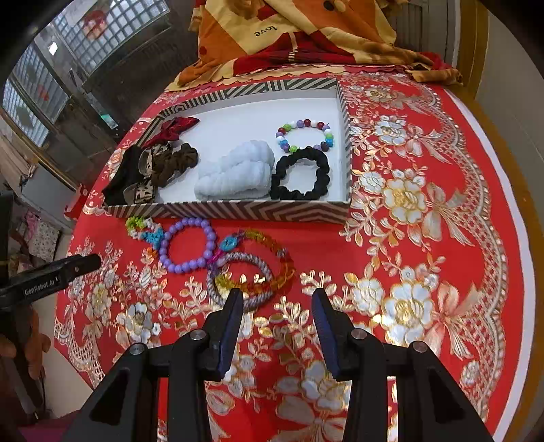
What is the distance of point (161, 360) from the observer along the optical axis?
65 mm

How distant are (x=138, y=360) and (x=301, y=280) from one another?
0.135 metres

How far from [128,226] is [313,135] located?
272mm

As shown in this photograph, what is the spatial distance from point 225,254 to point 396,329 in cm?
16.2

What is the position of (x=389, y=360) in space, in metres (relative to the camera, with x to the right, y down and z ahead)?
(0.046, 0.048, 0.065)

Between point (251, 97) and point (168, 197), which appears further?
point (251, 97)

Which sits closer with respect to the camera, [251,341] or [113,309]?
[251,341]

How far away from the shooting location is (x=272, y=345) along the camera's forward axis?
15.4 centimetres

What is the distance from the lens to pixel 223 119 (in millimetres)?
289

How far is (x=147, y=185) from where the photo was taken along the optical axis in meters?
0.237

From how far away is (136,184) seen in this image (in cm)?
22.4

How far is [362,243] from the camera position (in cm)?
17.0

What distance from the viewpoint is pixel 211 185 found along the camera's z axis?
19.0cm

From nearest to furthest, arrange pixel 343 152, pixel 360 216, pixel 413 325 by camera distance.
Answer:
1. pixel 413 325
2. pixel 360 216
3. pixel 343 152

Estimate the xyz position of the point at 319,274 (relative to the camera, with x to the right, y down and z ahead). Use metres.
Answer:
(0.037, 0.027, 0.169)

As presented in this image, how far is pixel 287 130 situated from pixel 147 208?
0.194 meters

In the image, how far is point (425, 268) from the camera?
14.6cm
